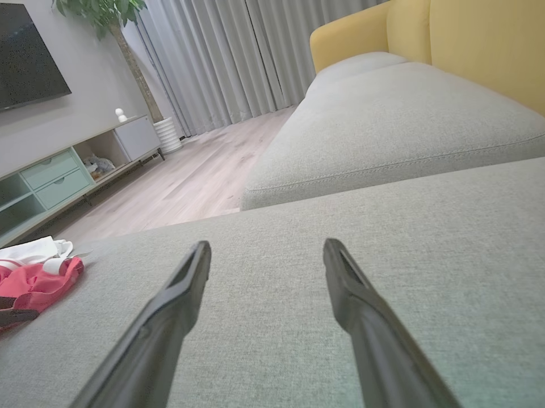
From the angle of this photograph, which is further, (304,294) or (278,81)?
(278,81)

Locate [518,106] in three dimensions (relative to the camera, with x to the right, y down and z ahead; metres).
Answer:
(0.426, -0.170, 0.497)

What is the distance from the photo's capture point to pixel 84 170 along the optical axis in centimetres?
206.7

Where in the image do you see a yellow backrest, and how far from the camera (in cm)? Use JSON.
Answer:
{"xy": [512, 57], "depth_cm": 61.4}

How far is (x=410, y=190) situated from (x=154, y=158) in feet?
10.922

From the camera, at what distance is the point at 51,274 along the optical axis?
0.326m

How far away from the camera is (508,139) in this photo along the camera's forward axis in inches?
16.68

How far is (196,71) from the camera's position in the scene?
351.3cm

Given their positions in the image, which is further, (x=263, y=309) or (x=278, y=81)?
(x=278, y=81)

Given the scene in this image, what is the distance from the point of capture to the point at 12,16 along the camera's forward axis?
79.65 inches

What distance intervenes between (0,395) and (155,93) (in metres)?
3.825

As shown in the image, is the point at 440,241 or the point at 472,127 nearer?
the point at 440,241

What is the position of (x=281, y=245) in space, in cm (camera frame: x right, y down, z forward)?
(0.9, 3.9, 26.0)

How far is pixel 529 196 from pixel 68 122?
9.922 ft

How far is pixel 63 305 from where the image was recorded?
0.284 metres

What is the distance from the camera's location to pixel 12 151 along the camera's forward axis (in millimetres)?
1950

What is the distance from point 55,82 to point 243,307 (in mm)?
2911

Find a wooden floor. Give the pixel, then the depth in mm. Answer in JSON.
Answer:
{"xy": [195, 181], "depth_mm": 1929}

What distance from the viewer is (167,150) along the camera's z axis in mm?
3201
